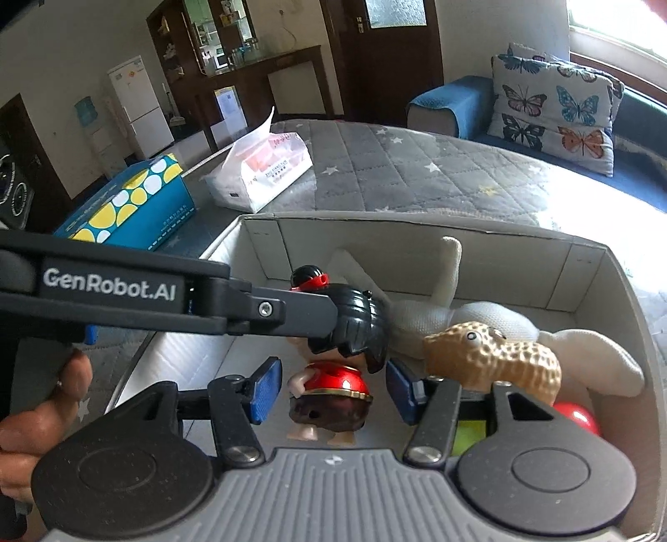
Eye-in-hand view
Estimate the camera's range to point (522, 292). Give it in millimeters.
Around 199 millimeters.
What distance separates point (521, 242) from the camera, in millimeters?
Around 173 millimeters.
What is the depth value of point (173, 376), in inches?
Around 6.8 inches.
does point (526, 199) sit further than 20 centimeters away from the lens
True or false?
True.
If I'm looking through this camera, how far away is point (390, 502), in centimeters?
Around 4.3 centimeters.
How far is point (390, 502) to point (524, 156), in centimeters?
Around 47.7 centimeters.
